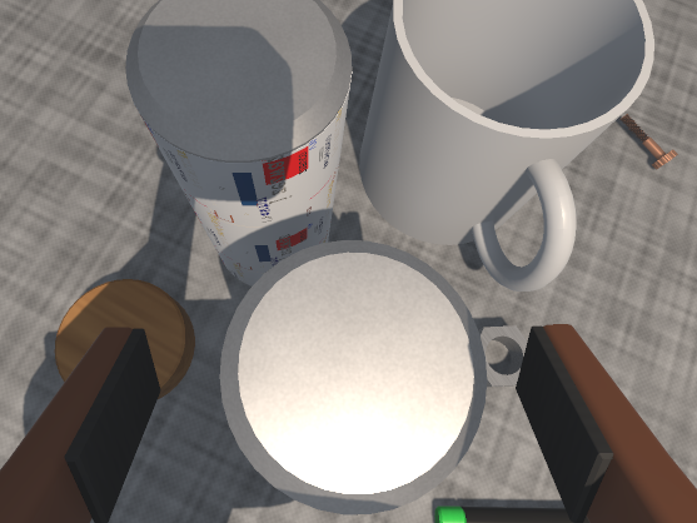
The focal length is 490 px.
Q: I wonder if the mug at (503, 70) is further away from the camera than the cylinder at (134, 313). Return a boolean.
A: true
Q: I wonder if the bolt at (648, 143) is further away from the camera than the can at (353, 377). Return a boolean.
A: true
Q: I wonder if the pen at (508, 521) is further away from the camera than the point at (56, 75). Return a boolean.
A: false
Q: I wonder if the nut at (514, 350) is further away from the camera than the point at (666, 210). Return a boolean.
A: false
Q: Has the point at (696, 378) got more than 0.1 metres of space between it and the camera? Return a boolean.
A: true
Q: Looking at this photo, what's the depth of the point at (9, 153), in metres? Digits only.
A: 0.241
